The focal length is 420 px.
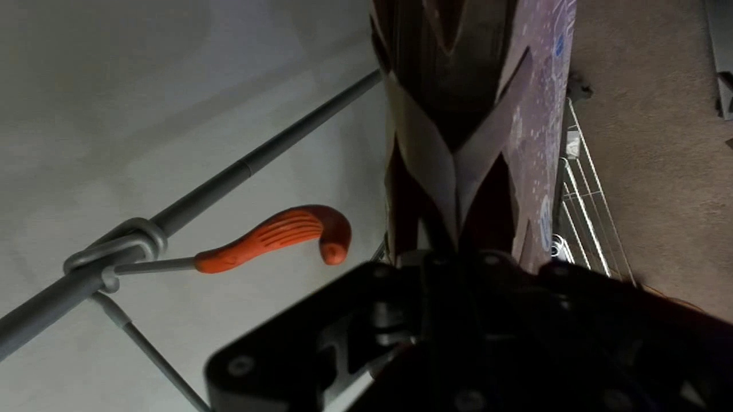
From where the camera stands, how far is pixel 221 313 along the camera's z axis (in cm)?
71.1

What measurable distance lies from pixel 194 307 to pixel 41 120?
1.080 feet

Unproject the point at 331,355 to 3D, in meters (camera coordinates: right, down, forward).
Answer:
(-0.009, 0.036, 0.101)

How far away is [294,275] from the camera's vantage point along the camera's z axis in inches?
34.75

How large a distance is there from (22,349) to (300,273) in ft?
1.614

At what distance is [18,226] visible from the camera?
1.552ft

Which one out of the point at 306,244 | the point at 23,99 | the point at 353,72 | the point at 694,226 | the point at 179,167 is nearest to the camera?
the point at 23,99

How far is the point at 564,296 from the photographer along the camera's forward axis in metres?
0.113

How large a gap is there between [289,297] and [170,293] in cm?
27.8

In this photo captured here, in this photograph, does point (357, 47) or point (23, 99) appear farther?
point (357, 47)

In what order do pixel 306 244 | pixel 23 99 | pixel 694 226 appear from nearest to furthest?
pixel 23 99 < pixel 306 244 < pixel 694 226

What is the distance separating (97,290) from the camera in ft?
1.293

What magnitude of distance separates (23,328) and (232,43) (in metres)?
0.590

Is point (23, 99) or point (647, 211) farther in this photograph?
point (647, 211)

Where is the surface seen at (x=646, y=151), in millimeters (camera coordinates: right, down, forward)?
(969, -195, 1471)

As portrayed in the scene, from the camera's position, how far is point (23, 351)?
47.5 cm

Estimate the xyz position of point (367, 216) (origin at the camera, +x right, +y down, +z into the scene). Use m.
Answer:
(-0.006, 0.025, 1.185)

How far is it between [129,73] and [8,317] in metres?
0.381

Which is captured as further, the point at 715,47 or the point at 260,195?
the point at 715,47

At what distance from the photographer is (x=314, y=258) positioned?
95.2cm

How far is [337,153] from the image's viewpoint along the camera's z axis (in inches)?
42.03

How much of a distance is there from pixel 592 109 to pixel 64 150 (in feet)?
4.995

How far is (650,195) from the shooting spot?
1543mm
